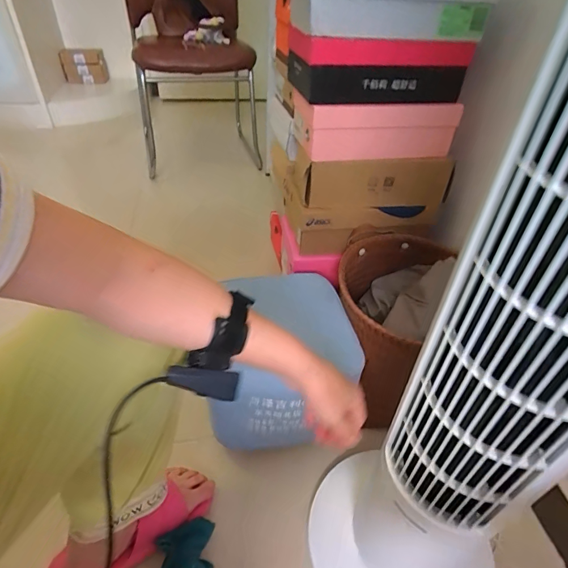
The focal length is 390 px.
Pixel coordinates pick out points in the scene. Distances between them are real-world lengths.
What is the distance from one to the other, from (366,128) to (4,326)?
657 mm

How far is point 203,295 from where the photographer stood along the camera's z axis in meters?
0.35

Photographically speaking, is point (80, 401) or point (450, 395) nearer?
point (450, 395)

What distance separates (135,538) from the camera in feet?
1.89

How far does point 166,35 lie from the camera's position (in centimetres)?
166.2

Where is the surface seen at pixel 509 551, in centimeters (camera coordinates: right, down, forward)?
(47.7, 56.6, 82.2)

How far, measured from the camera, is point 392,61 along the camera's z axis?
0.69 metres

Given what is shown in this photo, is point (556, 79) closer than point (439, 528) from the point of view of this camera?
Yes

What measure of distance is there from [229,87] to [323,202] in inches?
75.26

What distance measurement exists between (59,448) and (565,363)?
41.9 cm

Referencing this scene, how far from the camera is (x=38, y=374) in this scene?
37.1 cm

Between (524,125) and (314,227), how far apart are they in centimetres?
60.5

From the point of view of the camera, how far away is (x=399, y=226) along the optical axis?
0.85 metres

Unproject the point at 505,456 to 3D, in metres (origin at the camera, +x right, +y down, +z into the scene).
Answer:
(0.171, 0.134, 0.300)

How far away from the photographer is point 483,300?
26.1cm

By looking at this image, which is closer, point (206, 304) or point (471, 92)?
point (206, 304)

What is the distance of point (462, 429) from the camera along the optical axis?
31.4 centimetres

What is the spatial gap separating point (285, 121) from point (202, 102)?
182.3cm

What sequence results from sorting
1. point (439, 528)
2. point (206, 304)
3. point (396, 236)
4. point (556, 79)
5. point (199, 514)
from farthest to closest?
1. point (396, 236)
2. point (199, 514)
3. point (439, 528)
4. point (206, 304)
5. point (556, 79)

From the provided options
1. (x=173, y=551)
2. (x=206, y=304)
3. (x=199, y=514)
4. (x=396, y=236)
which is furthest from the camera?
(x=396, y=236)

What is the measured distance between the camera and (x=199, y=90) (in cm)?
254.5

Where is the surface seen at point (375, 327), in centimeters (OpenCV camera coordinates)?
(15.0, 7.1, 63.4)

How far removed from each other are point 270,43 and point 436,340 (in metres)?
1.55
